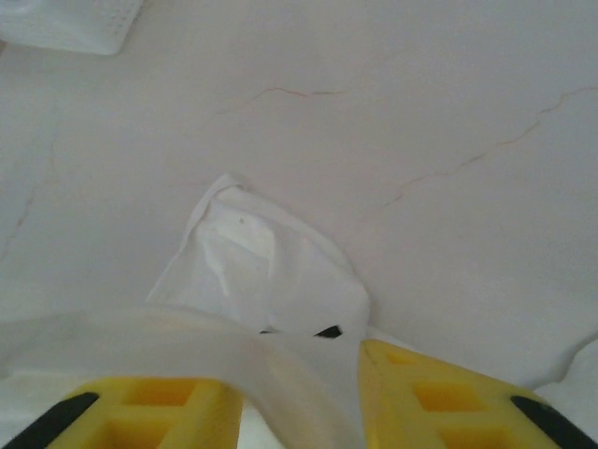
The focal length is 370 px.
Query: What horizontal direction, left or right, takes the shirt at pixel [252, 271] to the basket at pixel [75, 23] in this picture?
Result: left
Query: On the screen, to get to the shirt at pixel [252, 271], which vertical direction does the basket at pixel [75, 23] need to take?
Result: down
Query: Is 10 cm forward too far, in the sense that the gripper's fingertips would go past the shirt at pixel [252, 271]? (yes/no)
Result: no
